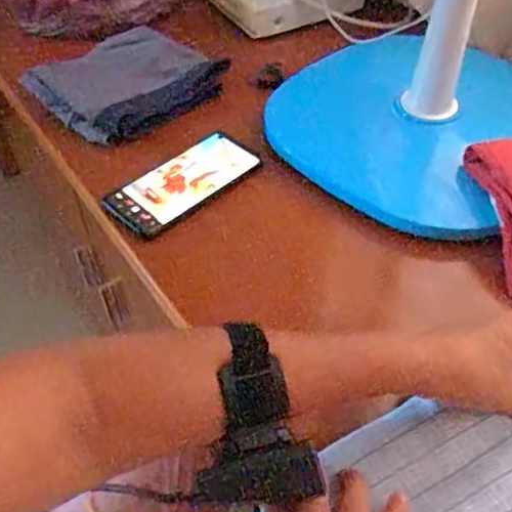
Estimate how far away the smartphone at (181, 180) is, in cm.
60.2
